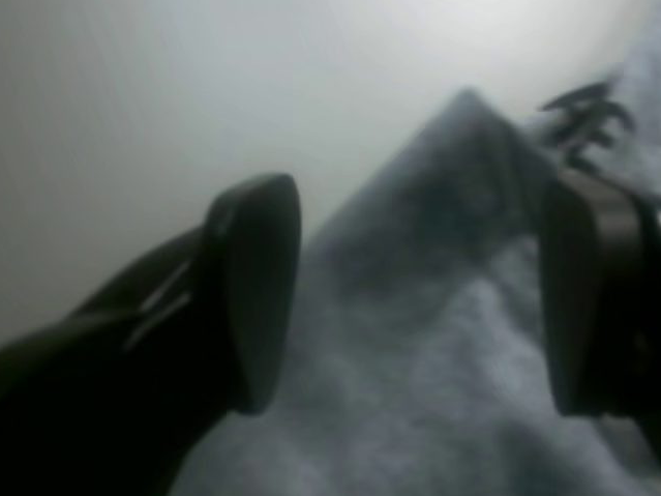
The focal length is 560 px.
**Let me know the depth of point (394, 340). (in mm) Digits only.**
194

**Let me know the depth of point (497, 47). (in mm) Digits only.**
220

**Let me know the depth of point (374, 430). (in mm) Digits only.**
187

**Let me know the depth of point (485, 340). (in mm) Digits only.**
189

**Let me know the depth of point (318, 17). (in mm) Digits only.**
226

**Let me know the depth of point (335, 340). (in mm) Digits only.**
196

